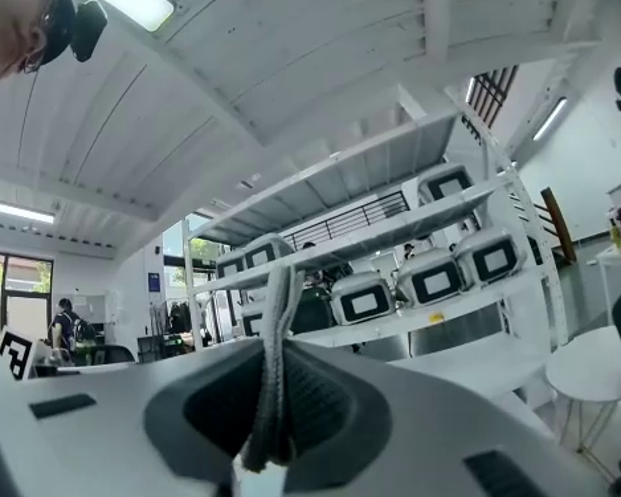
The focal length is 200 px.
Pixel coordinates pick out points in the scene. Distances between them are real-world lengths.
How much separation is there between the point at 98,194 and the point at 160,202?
0.88 meters

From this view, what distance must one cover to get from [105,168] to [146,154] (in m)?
0.56

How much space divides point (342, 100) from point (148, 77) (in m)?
1.67

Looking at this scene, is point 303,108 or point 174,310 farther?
point 174,310

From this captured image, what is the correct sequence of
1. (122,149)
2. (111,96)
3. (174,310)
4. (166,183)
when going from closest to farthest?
(111,96) < (122,149) < (166,183) < (174,310)

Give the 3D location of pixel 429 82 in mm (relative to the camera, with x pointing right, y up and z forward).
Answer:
(1103, 1401, 1331)

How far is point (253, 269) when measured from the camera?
1.08 metres

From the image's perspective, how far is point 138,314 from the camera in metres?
3.08

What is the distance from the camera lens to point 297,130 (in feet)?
5.79

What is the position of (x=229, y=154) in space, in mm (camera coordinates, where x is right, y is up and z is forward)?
(-905, 1096, 2021)

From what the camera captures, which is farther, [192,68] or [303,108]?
[303,108]

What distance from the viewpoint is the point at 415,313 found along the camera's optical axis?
0.85 meters

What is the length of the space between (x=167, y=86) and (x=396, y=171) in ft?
6.15

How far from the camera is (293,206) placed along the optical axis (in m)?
1.44

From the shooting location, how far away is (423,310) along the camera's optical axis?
84.1 cm

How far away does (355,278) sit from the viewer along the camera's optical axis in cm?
109.3

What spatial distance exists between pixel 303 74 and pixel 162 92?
1.20 metres

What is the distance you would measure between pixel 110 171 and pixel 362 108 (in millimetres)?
2741

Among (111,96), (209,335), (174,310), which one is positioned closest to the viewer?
(111,96)

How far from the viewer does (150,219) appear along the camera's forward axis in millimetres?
2337

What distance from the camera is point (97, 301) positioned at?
223.5 centimetres

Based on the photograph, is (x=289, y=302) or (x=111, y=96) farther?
(x=111, y=96)

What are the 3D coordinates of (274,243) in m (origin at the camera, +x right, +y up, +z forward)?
(-0.228, 0.034, 1.260)
